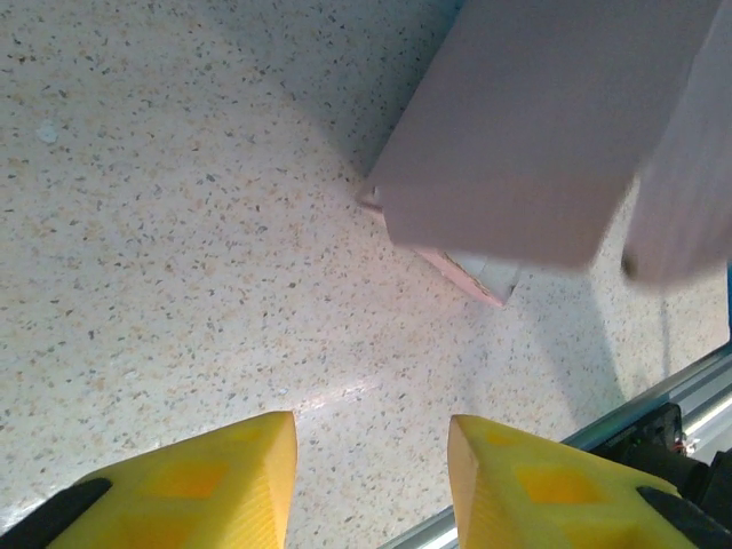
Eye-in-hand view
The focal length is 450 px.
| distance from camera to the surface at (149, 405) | 23 centimeters |
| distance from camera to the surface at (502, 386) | 35 centimeters |
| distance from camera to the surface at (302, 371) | 27 centimeters |
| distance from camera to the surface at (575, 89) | 17 centimeters |
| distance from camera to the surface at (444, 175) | 22 centimeters |
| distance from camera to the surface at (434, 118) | 25 centimeters |
